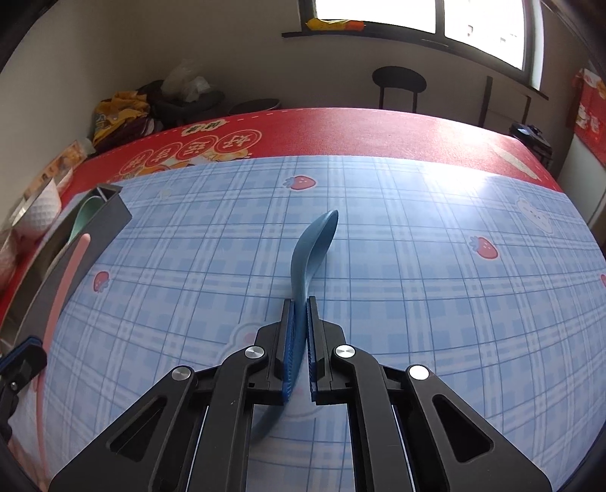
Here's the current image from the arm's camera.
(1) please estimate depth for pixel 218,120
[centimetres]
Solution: Approximately 39.8 centimeters.
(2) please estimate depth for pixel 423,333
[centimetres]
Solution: Approximately 11.9 centimeters.
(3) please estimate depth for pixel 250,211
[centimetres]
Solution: Approximately 20.1 centimeters.
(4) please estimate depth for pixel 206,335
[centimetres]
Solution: Approximately 13.2 centimeters.
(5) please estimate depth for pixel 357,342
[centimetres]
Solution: Approximately 12.3 centimeters.
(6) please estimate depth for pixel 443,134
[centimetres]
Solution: Approximately 29.2 centimeters.
